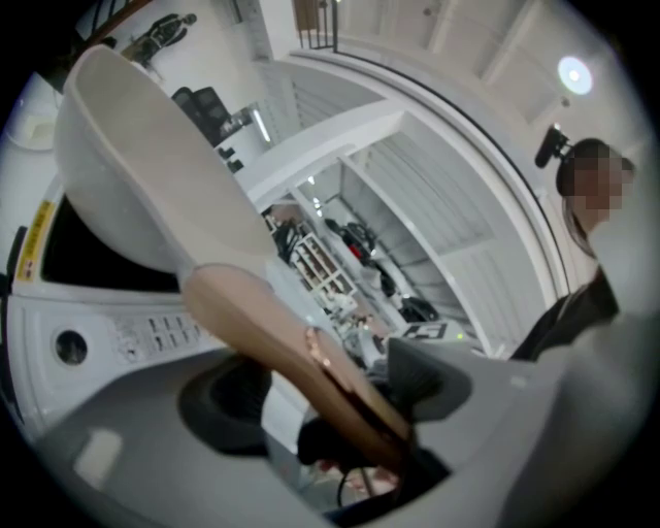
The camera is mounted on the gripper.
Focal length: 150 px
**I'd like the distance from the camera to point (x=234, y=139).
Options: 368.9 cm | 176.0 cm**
368.9 cm

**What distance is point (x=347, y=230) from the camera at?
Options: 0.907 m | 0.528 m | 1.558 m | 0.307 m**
0.907 m

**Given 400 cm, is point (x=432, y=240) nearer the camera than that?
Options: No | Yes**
Yes

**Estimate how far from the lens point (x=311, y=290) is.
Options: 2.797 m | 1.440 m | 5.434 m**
5.434 m

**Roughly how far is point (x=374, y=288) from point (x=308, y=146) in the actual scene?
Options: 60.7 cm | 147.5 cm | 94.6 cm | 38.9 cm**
94.6 cm

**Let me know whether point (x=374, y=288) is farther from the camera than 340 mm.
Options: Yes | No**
Yes

